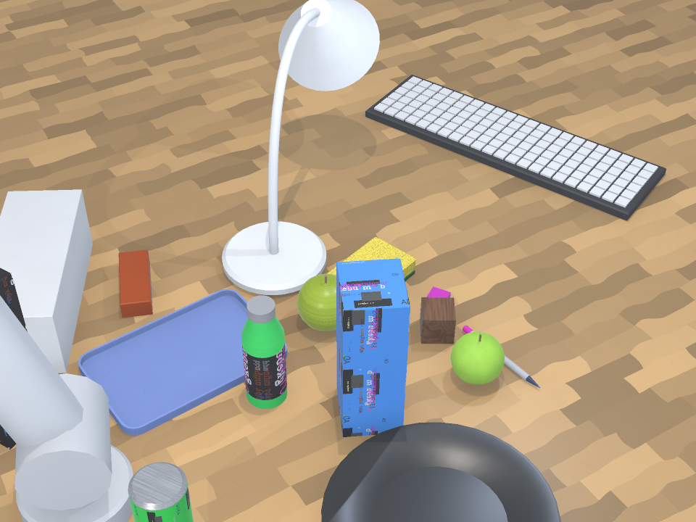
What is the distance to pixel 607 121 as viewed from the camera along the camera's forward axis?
5.373ft

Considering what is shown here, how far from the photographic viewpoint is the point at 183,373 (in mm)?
1238

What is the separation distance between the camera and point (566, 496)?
1114mm

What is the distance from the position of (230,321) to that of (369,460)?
274mm

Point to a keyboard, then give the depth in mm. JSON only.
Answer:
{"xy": [519, 146], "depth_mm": 1558}

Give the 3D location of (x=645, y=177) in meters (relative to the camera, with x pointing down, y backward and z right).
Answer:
(-0.117, -1.502, 0.419)

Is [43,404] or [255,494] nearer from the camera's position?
[43,404]

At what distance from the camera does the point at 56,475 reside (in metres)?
1.00

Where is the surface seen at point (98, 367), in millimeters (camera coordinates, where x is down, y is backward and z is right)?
(124, -1244, -291)

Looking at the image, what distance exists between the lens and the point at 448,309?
1267 mm

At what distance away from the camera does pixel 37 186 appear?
1.51 metres

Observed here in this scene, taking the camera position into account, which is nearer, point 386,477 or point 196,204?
point 386,477

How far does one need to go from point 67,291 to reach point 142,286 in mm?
100

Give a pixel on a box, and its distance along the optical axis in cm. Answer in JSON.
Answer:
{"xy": [47, 264], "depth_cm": 124.4}

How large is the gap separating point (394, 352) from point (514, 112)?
26.00 inches

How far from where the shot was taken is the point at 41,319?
118.2cm

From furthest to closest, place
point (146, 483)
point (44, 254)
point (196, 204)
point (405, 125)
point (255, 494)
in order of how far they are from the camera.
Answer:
point (405, 125), point (196, 204), point (44, 254), point (255, 494), point (146, 483)

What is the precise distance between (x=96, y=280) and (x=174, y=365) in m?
0.19

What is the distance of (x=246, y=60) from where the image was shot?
1.77m
